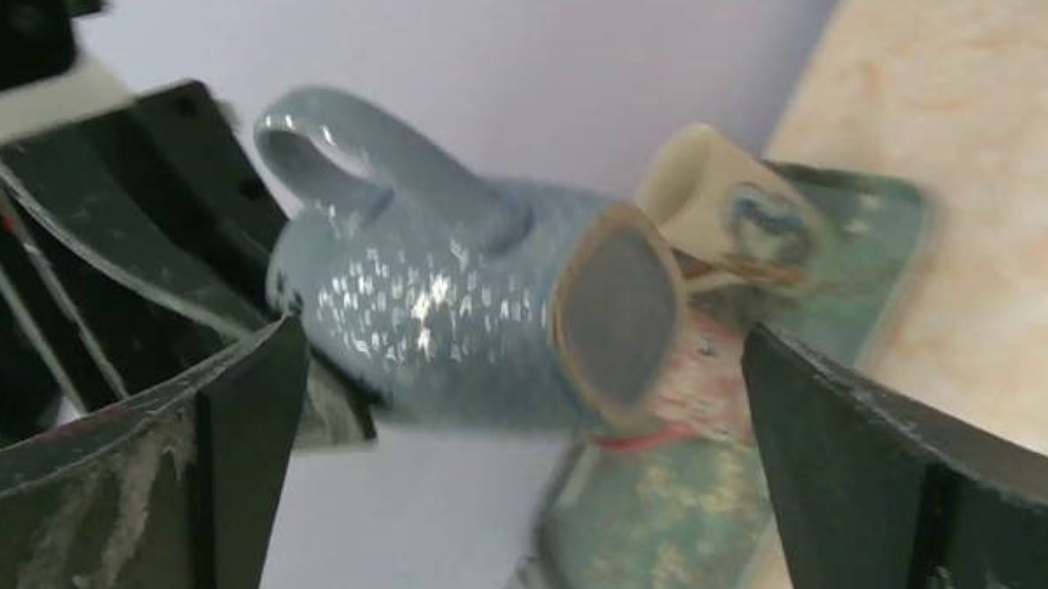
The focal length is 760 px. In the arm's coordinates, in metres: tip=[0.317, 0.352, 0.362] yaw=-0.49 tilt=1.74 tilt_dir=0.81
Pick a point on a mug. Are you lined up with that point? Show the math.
Mug: at (482, 291)
Spot straight below the gripper: (527, 338)
Offset right in the picture ≈ 0.001 m
Offset up in the picture ≈ 0.006 m
Picture right, in the arm's axes = (cos(yaw), sin(yaw)) = (cos(-0.49), sin(-0.49)) = (0.882, -0.471)
Picture up, in the arm's axes = (-sin(yaw), cos(yaw)) = (0.471, 0.882)
Move = offset right × picture right + offset up × picture up = 0.001 × (0.882, -0.471) + 0.006 × (0.471, 0.882) = (0.004, 0.005) m
New position = tip + move = (0.317, 0.352) + (0.004, 0.005) = (0.321, 0.357) m
Distance to move = √(0.004² + 0.005²) = 0.006 m
Lined up (within 0.02 m)? 0.006 < 0.02, so yes
